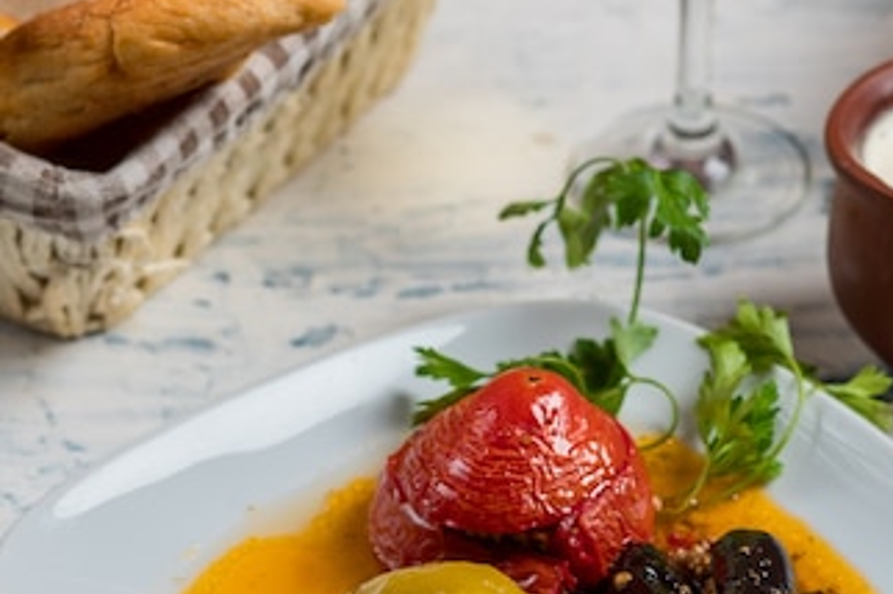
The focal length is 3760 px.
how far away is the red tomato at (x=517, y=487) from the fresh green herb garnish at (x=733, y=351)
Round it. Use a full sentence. Between the fresh green herb garnish at (x=733, y=351) and the red tomato at (x=517, y=487), the distance is 0.10 m.
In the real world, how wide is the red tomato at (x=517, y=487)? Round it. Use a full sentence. To grasp the red tomato at (x=517, y=487), the gripper must open about 0.07 m.
